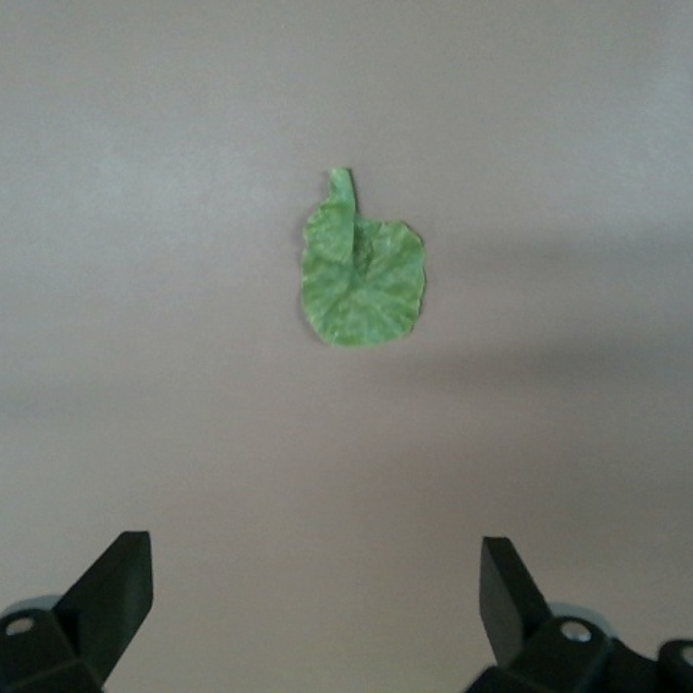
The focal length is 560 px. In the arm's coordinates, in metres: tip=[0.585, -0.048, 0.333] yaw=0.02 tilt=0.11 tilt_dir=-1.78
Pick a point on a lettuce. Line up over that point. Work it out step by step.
Lettuce: pixel (361, 269)
Spot straight below the gripper: (350, 349)
Offset right in the picture ≈ 0.011 m
Offset up in the picture ≈ 0.069 m
Picture right, in the arm's axes = (cos(yaw), sin(yaw)) = (cos(0.02), sin(0.02)) = (1.000, 0.020)
Picture up, in the arm's axes = (-sin(yaw), cos(yaw)) = (-0.020, 1.000)
Move = offset right × picture right + offset up × picture up = 0.011 × (1.000, 0.020) + 0.069 × (-0.020, 1.000) = (0.010, 0.069) m
New position = tip + move = (0.585, -0.048) + (0.010, 0.069) = (0.595, 0.021) m
Length of the move = √(0.010² + 0.069²) = 0.070 m
Already lined up (within 0.02 m)? 0.070 ≥ 0.02, so no
